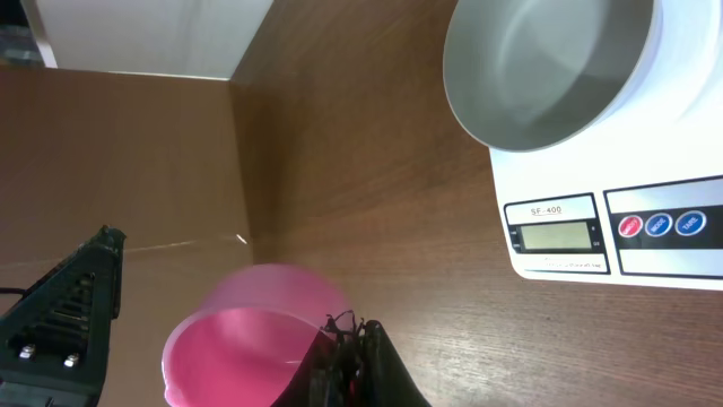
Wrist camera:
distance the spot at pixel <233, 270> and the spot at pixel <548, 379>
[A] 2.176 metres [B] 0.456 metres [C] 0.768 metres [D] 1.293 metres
[C]

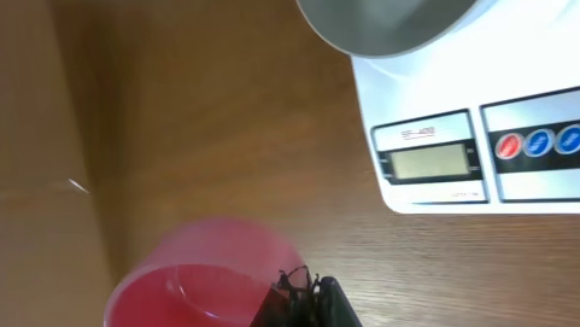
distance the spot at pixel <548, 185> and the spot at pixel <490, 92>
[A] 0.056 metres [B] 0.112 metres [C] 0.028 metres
[A]

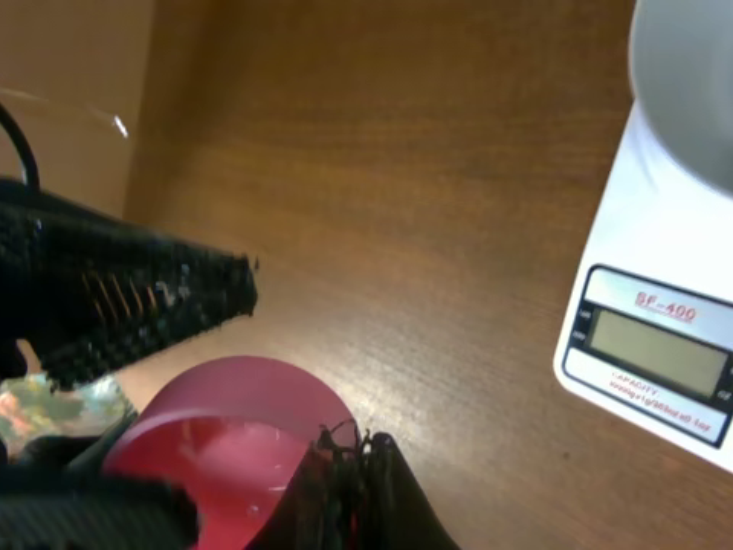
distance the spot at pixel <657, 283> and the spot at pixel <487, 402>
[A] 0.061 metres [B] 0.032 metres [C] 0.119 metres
[C]

